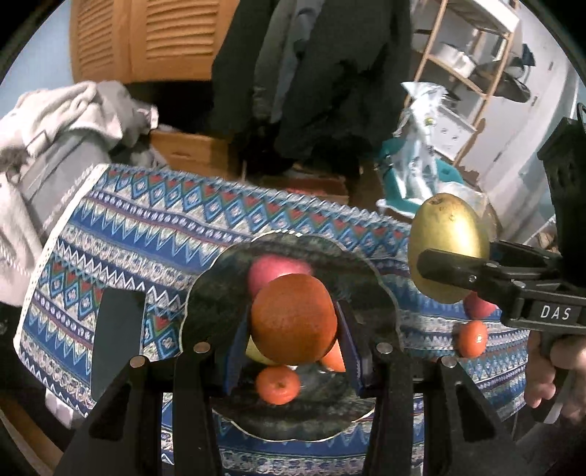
Q1. which is deeper the spot at pixel <362, 376> or the spot at pixel <175, 346>
A1. The spot at pixel <175, 346>

Q2. If I'm looking through this camera, how far away is the spot at pixel <341, 103>?
A2. Approximately 47.6 centimeters

Q3. What depth does the camera see the spot at pixel <108, 319> at?
A3. Approximately 20.5 centimeters

Q4. Camera-to-spot at pixel <209, 147> range?
A4. Approximately 65.6 centimeters

Q5. is the spot at pixel <341, 434> behind the spot at pixel <339, 80> depth-wise
Yes or no?
A5. No

